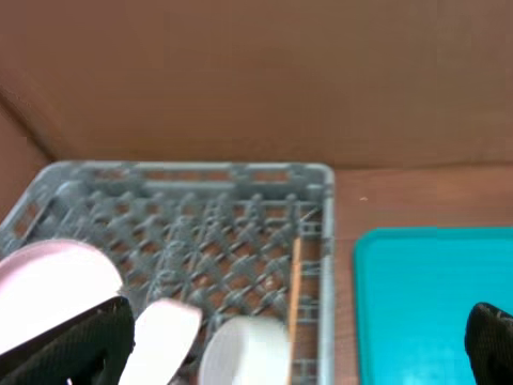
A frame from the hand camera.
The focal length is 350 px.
Question: Given the gripper's current pointing direction, how far ahead of the fingertips is the pink plate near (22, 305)? Answer in cm.
Answer: 20.9 cm

Question: fingertip offset to the white cup in gripper frame? Answer in cm.
Answer: left: 5.7 cm / down: 22.6 cm / forward: 17.8 cm

Question: Please say distance from gripper finger tip until the pale dish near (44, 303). Answer in cm.
Answer: 42.5 cm

Question: need to line the fingers up with the pink plate, which way, left or right?
Answer: left

